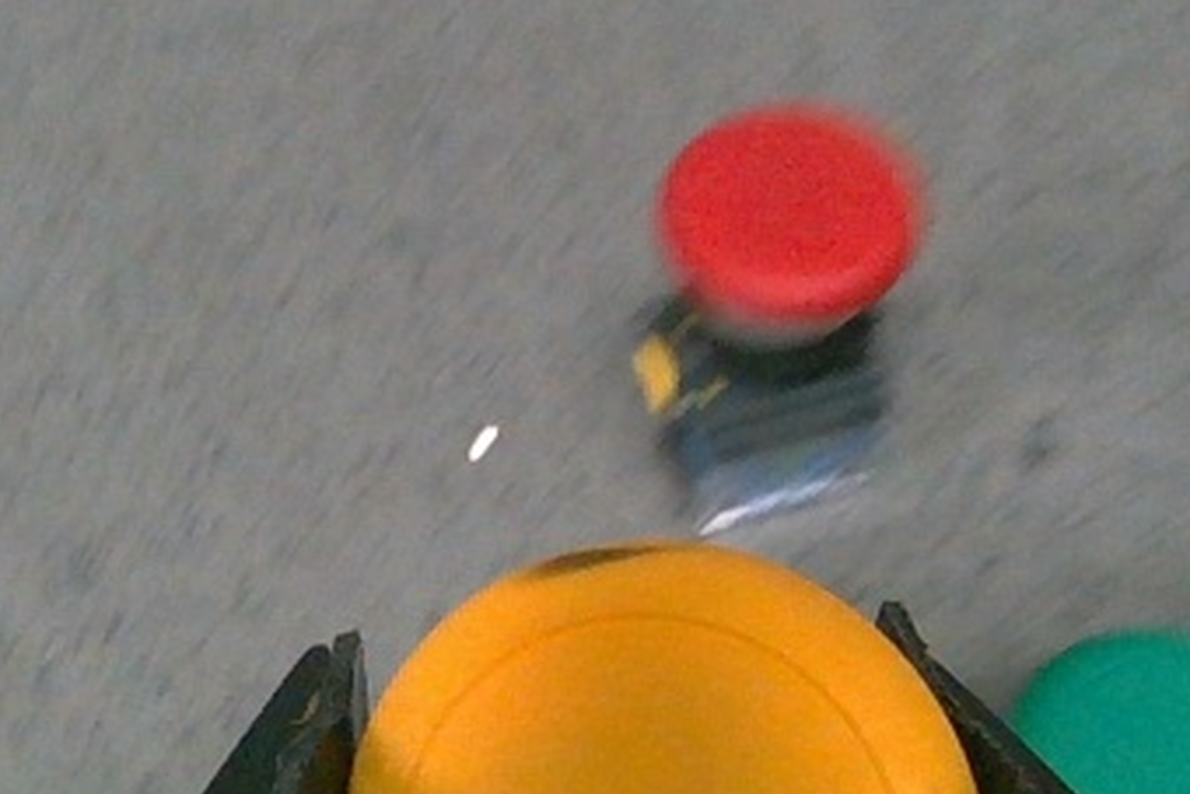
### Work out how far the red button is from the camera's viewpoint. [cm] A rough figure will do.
Around 20cm.

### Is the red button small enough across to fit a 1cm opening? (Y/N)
N.

